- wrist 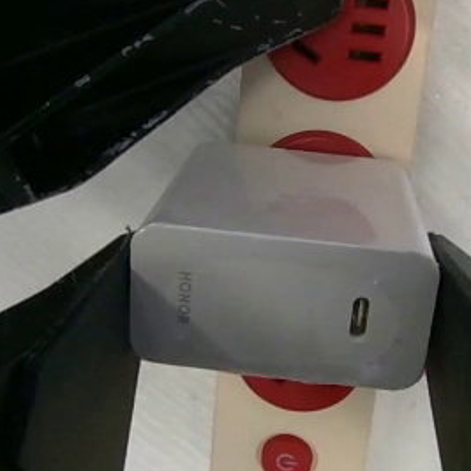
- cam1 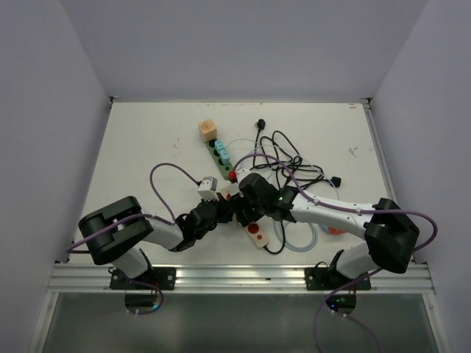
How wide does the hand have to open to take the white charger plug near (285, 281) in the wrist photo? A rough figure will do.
approximately 54 millimeters
